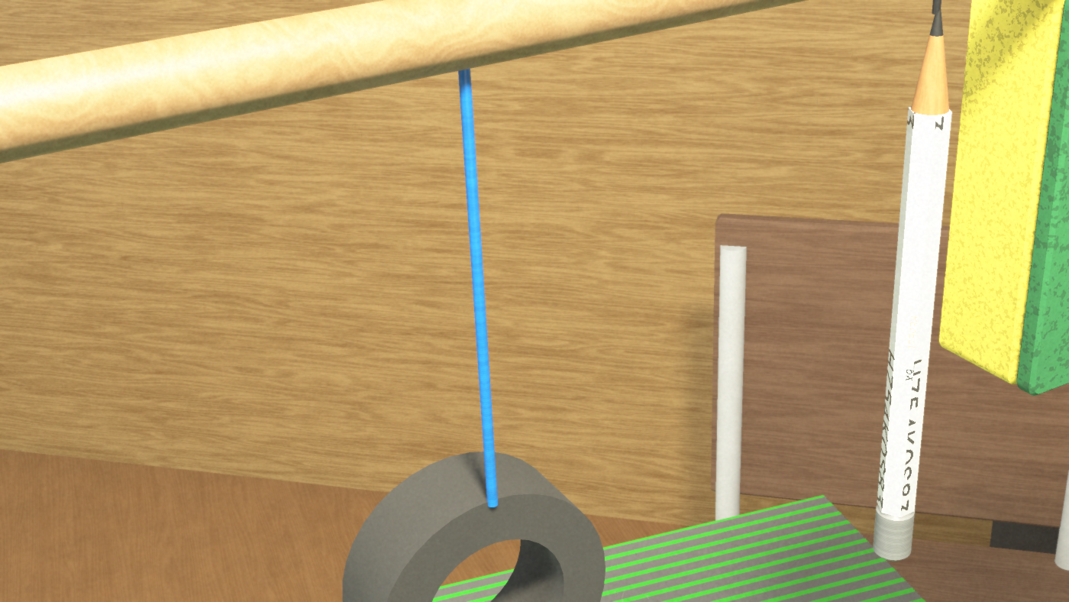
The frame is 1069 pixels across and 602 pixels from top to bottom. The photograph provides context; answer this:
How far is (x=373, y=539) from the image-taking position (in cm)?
27.8

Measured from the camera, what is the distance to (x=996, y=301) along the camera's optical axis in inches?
13.98

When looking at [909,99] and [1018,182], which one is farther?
[909,99]

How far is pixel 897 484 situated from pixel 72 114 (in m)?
0.216

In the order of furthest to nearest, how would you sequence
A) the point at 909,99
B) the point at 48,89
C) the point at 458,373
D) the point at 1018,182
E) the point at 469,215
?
1. the point at 458,373
2. the point at 909,99
3. the point at 1018,182
4. the point at 469,215
5. the point at 48,89

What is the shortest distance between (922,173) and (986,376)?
124.0 centimetres

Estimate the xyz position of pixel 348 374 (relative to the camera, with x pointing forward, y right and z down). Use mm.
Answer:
(2462, -331, 131)

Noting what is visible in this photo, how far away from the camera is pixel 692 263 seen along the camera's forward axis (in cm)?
220.1

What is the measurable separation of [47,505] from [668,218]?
1.285 metres

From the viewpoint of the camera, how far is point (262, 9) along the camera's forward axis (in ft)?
7.203

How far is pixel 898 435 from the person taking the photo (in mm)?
326

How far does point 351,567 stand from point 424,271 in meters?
2.057

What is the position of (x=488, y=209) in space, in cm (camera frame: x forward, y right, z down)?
(224.9, -7.5, -14.9)

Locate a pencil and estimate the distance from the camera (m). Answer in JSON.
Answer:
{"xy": [913, 301], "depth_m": 0.310}

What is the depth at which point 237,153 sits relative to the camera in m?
2.321

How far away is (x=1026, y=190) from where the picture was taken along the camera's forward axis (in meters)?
0.337

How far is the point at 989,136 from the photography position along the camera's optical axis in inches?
13.52

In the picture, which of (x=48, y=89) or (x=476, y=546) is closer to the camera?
(x=48, y=89)
